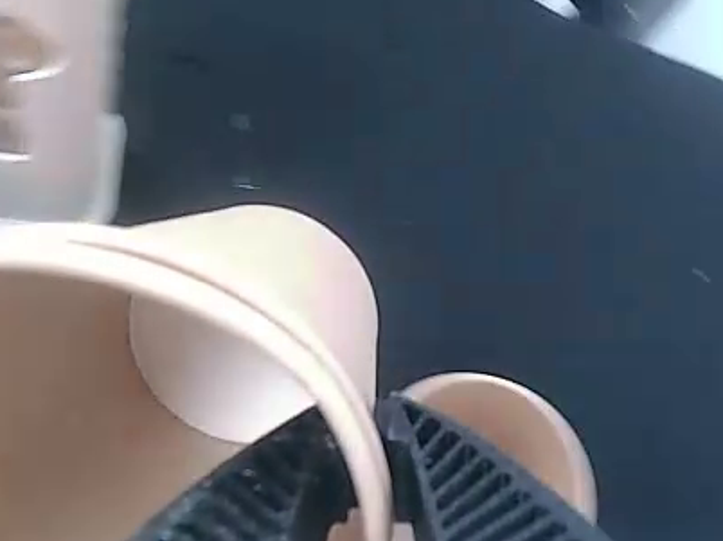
### Give the depth of pixel (322, 74) relative to the camera.
A: 41.0 centimetres
B: 9.4 centimetres
C: 85.7 centimetres
D: 19.6 centimetres
A: 41.0 centimetres

### What is the true 3D distance from pixel (322, 74) to pixel (547, 274)?
A: 26.4 centimetres
B: 14.9 centimetres
B: 14.9 centimetres

### At what distance from the camera does pixel (589, 257) appear?
A: 40.6 centimetres
B: 9.9 centimetres
C: 20.1 centimetres
A: 40.6 centimetres

### Tell me the distance from the viewpoint to pixel (389, 288).
A: 145.3 centimetres
B: 73.5 centimetres
C: 18.8 centimetres
D: 37.2 centimetres
D: 37.2 centimetres

### Tell me the distance from the viewpoint to pixel (547, 274).
A: 39.6 centimetres
B: 69.5 centimetres
A: 39.6 centimetres

### How much distance separates the camera from pixel (549, 423)?
A: 78.6 centimetres
B: 27.1 centimetres
C: 46.2 centimetres
D: 16.0 centimetres
B: 27.1 centimetres

